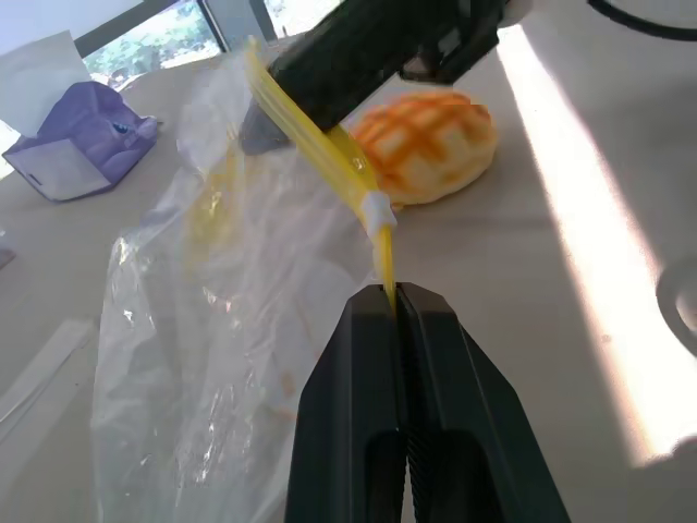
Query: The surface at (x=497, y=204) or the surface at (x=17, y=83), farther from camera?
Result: the surface at (x=17, y=83)
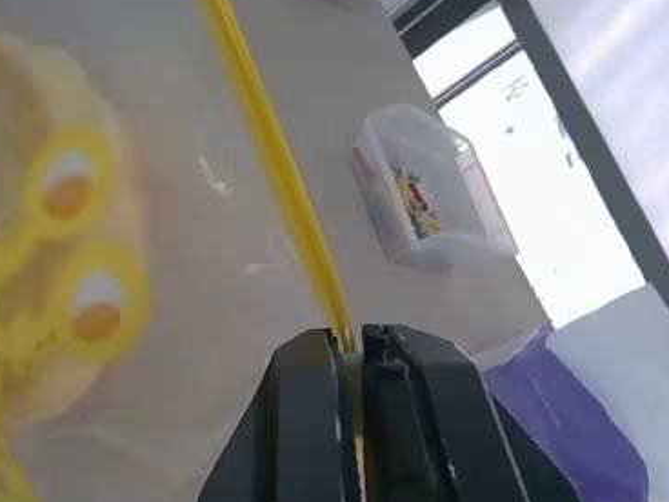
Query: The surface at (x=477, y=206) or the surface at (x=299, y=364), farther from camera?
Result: the surface at (x=477, y=206)
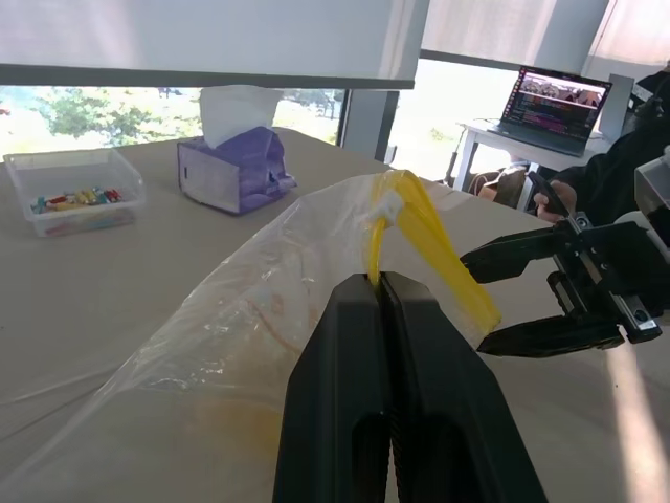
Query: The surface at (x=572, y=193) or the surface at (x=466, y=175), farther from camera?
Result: the surface at (x=466, y=175)
